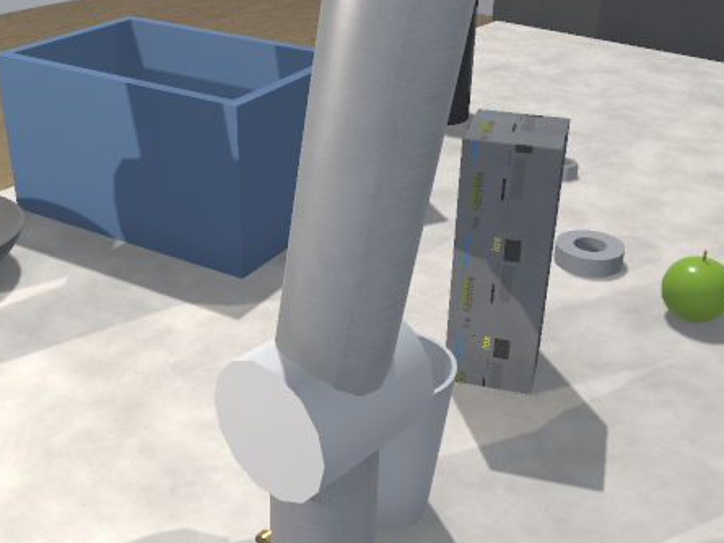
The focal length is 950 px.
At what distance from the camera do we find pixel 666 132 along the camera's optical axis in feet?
4.257

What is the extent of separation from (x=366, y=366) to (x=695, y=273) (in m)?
0.505

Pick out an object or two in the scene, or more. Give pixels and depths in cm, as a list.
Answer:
- box (503, 246): 69.6 cm

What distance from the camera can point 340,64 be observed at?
1.095 feet

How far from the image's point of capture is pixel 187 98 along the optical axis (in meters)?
0.845

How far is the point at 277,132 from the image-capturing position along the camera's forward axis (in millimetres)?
889

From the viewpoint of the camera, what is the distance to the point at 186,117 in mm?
855

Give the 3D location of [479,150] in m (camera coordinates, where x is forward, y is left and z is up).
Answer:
(0.667, -0.082, 0.085)

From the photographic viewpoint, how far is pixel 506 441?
0.696 meters

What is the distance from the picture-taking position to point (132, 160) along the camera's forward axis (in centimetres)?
91.0

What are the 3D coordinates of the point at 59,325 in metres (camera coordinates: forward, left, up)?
(0.818, 0.261, -0.047)

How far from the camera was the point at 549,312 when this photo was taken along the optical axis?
861 millimetres

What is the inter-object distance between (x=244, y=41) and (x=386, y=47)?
72.9 cm
